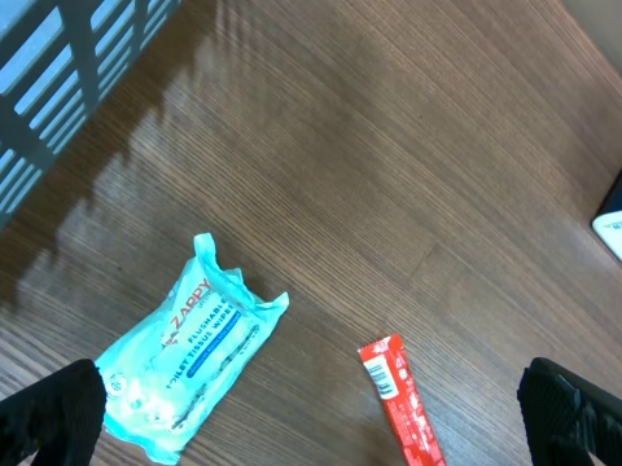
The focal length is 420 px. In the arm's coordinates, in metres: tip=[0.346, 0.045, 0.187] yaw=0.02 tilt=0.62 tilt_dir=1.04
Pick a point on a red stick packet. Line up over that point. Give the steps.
Red stick packet: pixel (384, 354)
Spot straight below the gripper: (215, 305)
Gap right in the image ≈ 0.133 m
Gap up in the image ≈ -0.046 m
Image right, in the arm's axes = (cos(yaw), sin(yaw)) = (cos(0.02), sin(0.02)) = (1.000, 0.020)
Image up, in the arm's axes = (-sin(yaw), cos(yaw)) = (-0.020, 1.000)
Move = gap right · image right + gap up · image up = 0.133 · (1.000, 0.020) + (-0.046) · (-0.020, 1.000) = (0.134, -0.043) m
New position = tip + move = (0.346, 0.045) + (0.134, -0.043) = (0.480, 0.002) m
Distance to move = √(0.134² + (-0.043)²) = 0.141 m
Already lined up (within 0.02 m)? 0.141 ≥ 0.02, so no
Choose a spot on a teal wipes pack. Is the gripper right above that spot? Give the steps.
Teal wipes pack: pixel (171, 368)
Spot straight below the gripper: (215, 305)
Gap right in the image ≈ -0.024 m
Gap up in the image ≈ -0.037 m
Image right, in the arm's axes = (cos(yaw), sin(yaw)) = (cos(0.02), sin(0.02)) = (1.000, 0.020)
Image up, in the arm's axes = (-sin(yaw), cos(yaw)) = (-0.020, 1.000)
Move = gap right · image right + gap up · image up = -0.024 · (1.000, 0.020) + (-0.037) · (-0.020, 1.000) = (-0.023, -0.037) m
New position = tip + move = (0.346, 0.045) + (-0.023, -0.037) = (0.323, 0.008) m
Distance to move = √((-0.023)² + (-0.037)²) = 0.044 m
Lined up (within 0.02 m)? 0.044 ≥ 0.02, so no
